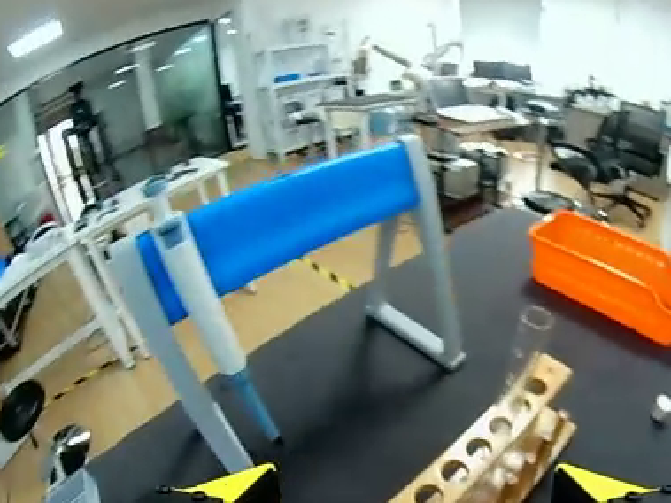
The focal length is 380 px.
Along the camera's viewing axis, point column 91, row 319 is 221 cm out.
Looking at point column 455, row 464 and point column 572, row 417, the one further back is point column 572, row 417.
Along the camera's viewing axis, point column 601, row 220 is 226 cm out.
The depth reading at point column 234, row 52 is 441 cm.
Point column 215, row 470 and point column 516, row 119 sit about 238 cm from each other.
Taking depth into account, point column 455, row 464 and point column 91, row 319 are 269 cm apart.
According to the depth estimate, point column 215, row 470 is 36 cm from the camera.
